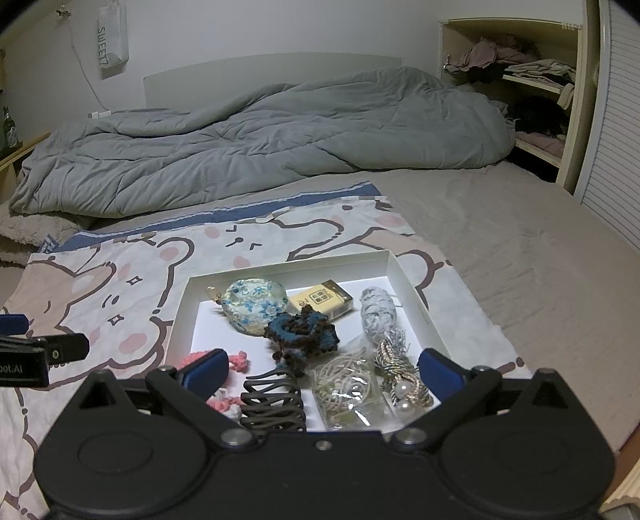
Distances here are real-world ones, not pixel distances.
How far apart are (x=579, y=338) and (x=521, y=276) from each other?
17.2cm

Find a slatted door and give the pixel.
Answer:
(616,152)

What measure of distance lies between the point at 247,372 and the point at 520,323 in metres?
0.41

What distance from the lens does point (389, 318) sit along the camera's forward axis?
35.1 cm

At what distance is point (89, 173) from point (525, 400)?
39.25 inches

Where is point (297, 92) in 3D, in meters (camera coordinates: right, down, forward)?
(-0.111, -0.695, 0.960)

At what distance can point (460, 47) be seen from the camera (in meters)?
1.05

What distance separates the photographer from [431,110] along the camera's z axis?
0.92 meters

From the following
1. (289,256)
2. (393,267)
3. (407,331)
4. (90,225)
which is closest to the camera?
(407,331)

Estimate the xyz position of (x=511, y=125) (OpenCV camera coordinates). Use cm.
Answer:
(74.8, -61.6, 91.7)

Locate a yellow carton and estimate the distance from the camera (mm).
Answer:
(322, 302), 396 mm

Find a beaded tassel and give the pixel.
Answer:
(402, 374)

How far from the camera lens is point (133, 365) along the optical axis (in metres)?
0.34

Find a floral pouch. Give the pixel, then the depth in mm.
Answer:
(254, 304), 393 mm

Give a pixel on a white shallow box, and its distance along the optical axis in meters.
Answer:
(288, 267), 0.439 meters

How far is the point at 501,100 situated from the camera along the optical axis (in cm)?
101.9

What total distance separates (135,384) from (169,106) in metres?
1.33

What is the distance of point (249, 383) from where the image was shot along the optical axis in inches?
11.24

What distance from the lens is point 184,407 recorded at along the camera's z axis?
0.207 feet

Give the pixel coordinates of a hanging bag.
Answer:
(112, 40)

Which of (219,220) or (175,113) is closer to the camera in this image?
(219,220)

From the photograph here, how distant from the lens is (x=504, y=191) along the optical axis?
75.4 cm

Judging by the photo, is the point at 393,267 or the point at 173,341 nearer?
the point at 173,341
